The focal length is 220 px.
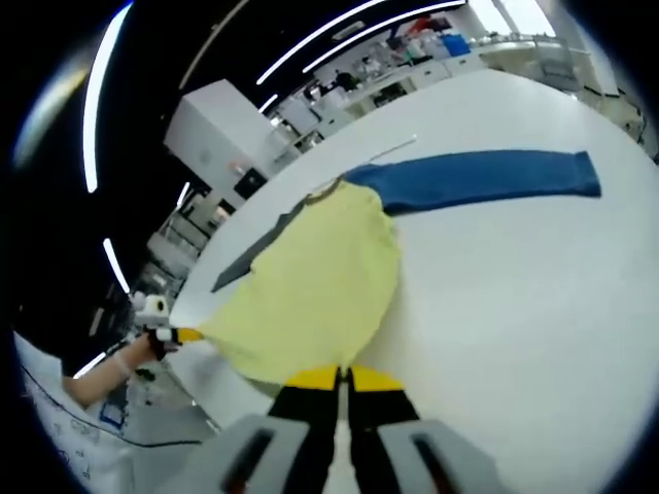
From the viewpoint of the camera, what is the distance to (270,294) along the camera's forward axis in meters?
0.33

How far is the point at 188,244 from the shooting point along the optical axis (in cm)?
491.4

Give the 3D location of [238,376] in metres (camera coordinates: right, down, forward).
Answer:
(-0.163, 0.177, 0.285)

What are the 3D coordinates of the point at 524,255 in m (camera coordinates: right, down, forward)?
(0.157, -0.008, 0.135)

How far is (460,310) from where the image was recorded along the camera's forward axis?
0.503 feet

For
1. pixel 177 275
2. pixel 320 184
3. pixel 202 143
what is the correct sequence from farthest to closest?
pixel 177 275, pixel 202 143, pixel 320 184

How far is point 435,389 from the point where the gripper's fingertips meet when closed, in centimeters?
6.9

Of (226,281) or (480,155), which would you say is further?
(226,281)

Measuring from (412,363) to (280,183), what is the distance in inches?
38.32

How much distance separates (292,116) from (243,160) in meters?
0.90

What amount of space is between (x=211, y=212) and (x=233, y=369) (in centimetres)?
602.2

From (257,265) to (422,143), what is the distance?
41.1 cm

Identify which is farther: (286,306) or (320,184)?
(320,184)

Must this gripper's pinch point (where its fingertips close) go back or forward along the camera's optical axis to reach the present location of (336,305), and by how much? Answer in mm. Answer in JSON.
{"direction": "forward", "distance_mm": 89}

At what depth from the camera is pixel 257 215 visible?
2.710 ft

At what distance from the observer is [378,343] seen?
181mm

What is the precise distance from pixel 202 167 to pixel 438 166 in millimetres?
3447

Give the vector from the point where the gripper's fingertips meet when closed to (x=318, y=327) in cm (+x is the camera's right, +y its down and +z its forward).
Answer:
(-3.3, 0.7, 8.2)

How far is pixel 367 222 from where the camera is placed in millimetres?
289

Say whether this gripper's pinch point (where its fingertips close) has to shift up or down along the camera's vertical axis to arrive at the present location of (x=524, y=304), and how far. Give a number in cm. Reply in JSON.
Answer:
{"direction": "up", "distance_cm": 2.6}

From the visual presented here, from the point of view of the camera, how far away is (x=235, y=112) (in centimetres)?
226.6

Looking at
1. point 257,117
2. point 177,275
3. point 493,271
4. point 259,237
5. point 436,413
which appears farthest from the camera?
point 177,275

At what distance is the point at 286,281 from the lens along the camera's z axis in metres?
0.32

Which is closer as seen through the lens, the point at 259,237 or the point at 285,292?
the point at 285,292

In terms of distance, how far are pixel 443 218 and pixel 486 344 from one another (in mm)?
147

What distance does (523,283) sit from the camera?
0.13 meters

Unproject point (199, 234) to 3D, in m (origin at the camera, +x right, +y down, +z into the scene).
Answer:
(-4.075, -0.906, 5.246)
